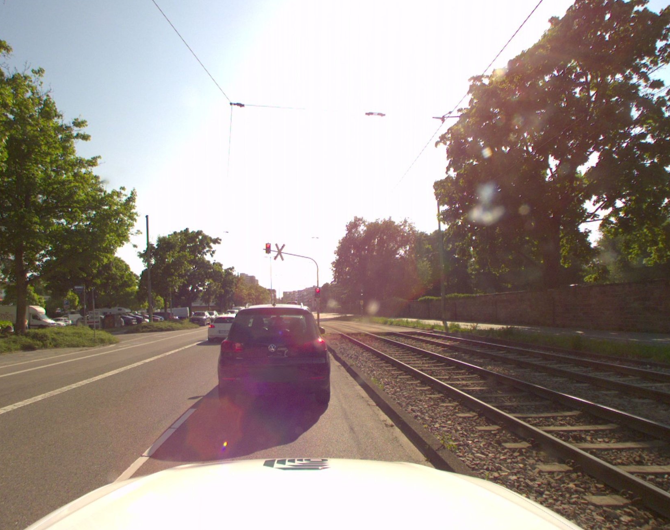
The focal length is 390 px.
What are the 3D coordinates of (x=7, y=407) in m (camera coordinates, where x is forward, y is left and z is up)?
(5.53, 5.23, -2.22)

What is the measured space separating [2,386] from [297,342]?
7075 mm

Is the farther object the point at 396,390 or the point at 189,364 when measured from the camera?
the point at 189,364

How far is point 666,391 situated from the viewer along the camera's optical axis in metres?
6.72

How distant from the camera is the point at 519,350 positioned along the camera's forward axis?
13435 millimetres

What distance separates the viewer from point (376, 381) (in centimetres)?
811

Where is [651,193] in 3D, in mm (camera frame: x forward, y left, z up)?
(21855, -15320, 3310)

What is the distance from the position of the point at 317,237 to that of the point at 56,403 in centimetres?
1885

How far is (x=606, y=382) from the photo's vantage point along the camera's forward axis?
25.7 ft

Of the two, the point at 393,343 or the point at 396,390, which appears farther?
the point at 393,343

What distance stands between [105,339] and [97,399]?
1623cm

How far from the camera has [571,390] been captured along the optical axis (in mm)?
7404

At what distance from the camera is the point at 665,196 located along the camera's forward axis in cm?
2190

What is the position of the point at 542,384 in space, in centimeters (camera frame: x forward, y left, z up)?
(802, -397, -233)

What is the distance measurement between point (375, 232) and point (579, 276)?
42380 millimetres

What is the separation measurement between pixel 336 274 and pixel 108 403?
237ft

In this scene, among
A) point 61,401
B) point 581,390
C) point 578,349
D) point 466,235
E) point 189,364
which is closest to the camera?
point 61,401

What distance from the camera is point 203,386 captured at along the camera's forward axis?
7.56 m

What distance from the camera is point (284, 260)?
28845 mm

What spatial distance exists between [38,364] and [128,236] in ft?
43.1

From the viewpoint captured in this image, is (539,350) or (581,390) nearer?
(581,390)

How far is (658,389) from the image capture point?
762 centimetres

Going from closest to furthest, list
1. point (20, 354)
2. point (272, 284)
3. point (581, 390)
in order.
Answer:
point (581, 390)
point (20, 354)
point (272, 284)
